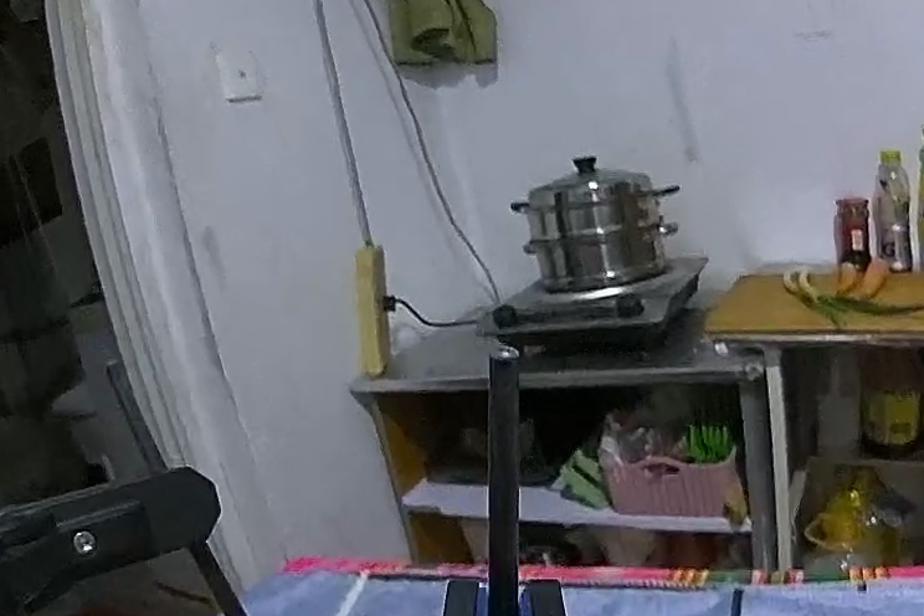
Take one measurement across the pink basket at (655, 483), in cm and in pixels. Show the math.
Actual span ≈ 22.6 cm
Edge pixels: (607, 486), (742, 486)
Span in the image = 742 - 607 = 135 px
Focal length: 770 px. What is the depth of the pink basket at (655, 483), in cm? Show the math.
Depth = focal length · actual span / span in the image = 770 · 22.6 / 135 = 128.9 cm
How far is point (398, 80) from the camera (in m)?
1.520
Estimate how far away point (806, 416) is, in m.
1.259
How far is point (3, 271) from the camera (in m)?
2.764
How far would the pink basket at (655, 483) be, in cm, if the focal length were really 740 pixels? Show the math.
Depth = focal length · actual span / span in the image = 740 · 22.6 / 135 = 123.9 cm
